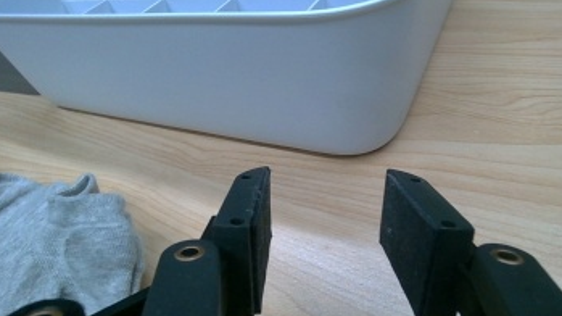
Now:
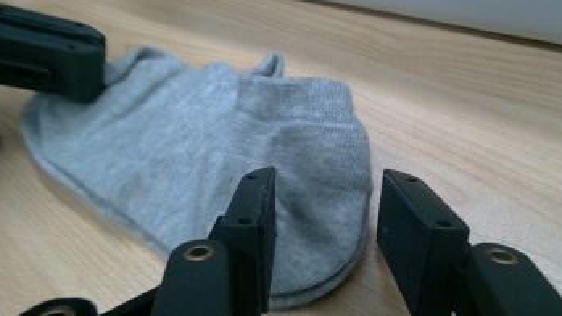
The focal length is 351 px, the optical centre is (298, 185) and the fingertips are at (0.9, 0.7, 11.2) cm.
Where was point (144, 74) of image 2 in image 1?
out of view
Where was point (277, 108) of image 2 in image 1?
[69, 218]
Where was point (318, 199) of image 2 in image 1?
[97, 279]
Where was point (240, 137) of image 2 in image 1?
[48, 242]
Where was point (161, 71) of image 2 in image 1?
[11, 193]
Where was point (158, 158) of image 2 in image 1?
out of view
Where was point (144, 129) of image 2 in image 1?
out of view
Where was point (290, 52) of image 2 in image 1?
[125, 167]
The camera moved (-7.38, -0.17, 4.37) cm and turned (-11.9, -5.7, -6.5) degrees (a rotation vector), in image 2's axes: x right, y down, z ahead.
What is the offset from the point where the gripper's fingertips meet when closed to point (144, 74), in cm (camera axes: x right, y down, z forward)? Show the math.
Match in image 1: out of view, so can't triangulate
Depth ≈ 16.4 cm
Right of the camera = (x − centre x) × depth / focal length = (144 − 298) × 16.4 / 351 = -7.2 cm
Down from the camera = (y − centre y) × depth / focal length = (74 − 185) × 16.4 / 351 = -5.2 cm
Offset = (right, down, depth) − fingertips = (-7.2, -5.2, 16.4) − (0.9, 0.7, 11.2) = (-8.1, -5.9, 5.2) cm
Between the fingers? no
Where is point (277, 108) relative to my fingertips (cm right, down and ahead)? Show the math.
Match in image 1: (69, 218)
Lens distortion: small
Without the rotation = (69, 218) rotated by (11.9, 5.7, 6.5) degrees = (116, 122)
Shift in x = 116 − 277 = -161 px
Pixels from centre = 116 − 298 = -182 px
Depth = (focal length × move right − pixels from centre × move ahead) / shift = (351 × (-7.38) − (-182) × 4.37) / (-161) = (-2590.38 − (-795.34)) / (-161) = -1795.04 / (-161) = 11.1 cm
Right of the camera = (x − centre x) × depth / focal length = (277 − 298) × 11.1 / 351 = -0.7 cm
Down from the camera = (y − centre y) × depth / focal length = (108 − 185) × 11.1 / 351 = -2.4 cm
Offset = (right, down, depth) − fingertips = (-0.7, -2.4, 11.1) − (0.9, 0.7, 11.2) = (-1.6, -3.1, -0.1) cm
Between the fingers? no
